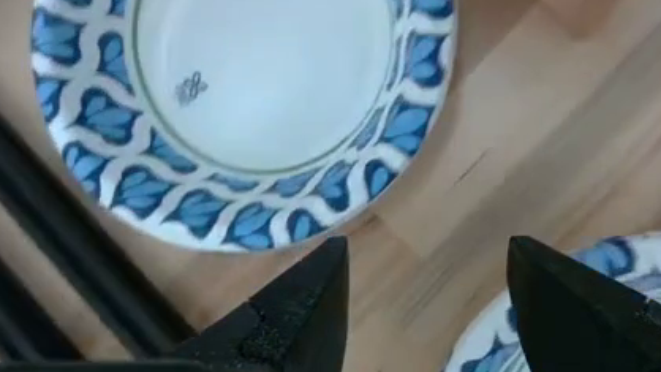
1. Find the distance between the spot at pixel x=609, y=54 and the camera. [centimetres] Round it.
21cm
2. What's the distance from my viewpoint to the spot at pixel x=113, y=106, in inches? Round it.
9in
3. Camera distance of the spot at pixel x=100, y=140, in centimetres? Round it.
23cm
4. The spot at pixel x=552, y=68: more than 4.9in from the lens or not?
yes
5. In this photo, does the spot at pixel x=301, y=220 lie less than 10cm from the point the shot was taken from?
no
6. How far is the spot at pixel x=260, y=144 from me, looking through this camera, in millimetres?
251mm
